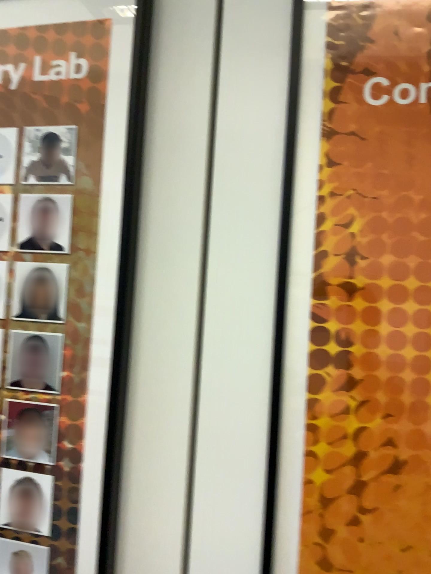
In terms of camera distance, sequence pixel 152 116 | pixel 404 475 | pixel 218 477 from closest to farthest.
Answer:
1. pixel 404 475
2. pixel 218 477
3. pixel 152 116

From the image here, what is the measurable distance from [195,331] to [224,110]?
278 millimetres

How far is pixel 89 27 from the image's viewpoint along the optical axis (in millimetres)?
623

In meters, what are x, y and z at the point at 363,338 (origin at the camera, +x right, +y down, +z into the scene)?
(0.16, 0.06, 0.52)

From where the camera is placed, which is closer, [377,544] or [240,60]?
[377,544]

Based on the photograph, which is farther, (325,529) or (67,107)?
(67,107)

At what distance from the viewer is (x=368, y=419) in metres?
0.51

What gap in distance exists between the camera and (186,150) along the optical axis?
23.7 inches

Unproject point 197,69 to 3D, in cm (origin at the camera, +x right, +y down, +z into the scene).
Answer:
(-2, -27, 60)

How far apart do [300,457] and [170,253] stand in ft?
0.92

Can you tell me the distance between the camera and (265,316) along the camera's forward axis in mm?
564

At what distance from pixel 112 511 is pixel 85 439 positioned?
0.31 ft

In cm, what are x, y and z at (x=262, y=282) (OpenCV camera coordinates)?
(6, 0, 57)

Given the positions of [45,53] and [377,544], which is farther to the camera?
[45,53]

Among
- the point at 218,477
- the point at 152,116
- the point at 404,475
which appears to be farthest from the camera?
the point at 152,116

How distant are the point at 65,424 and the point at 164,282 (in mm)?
218

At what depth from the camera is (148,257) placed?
2.00ft

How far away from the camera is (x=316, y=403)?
1.72 feet

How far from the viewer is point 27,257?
64 cm

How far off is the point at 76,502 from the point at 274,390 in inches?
11.2

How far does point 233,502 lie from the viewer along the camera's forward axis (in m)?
0.56

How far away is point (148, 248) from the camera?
611mm

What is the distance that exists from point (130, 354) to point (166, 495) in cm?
18
